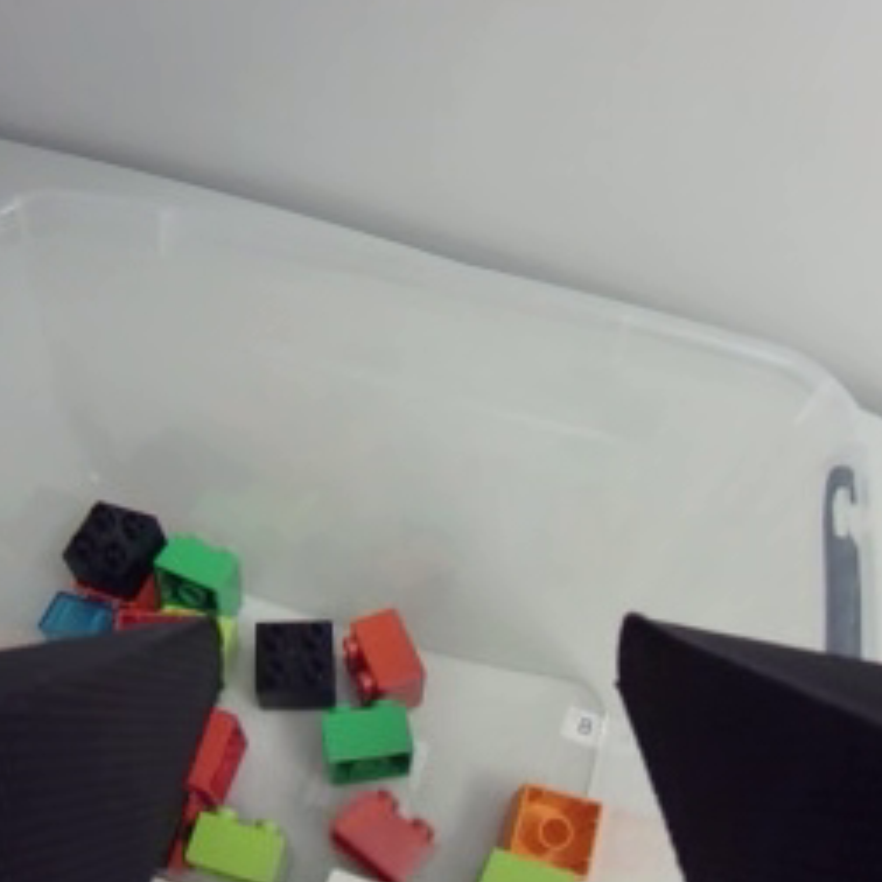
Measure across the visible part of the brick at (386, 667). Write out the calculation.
Real size ≈ 3.5 cm
Edges: (368, 613), (397, 699)
Apparent size = √((397 − 368)² + (699 − 613)²) = 91 px
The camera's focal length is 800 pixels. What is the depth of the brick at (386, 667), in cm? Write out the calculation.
Depth = focal length × real size ÷ apparent size = 800 × 3.5 ÷ 91 = 30.8 cm
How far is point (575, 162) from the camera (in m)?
0.448
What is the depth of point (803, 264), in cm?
42.5
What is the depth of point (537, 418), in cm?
23.6
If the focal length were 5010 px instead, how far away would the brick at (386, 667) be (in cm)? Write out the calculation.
Depth = focal length × real size ÷ apparent size = 5010 × 3.5 ÷ 91 = 192.7 cm
